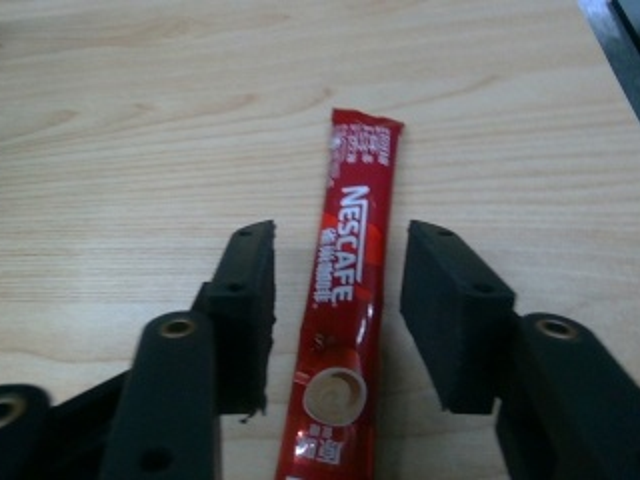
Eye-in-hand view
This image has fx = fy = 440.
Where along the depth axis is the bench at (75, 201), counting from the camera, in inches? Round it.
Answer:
6 inches
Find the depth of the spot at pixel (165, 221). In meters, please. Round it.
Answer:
0.15 meters
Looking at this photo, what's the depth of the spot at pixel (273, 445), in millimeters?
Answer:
111 millimeters
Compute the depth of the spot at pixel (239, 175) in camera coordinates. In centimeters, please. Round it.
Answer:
16 centimeters
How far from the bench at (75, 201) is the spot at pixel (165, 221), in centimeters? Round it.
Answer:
4 centimeters
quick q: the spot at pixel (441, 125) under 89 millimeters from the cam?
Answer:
no
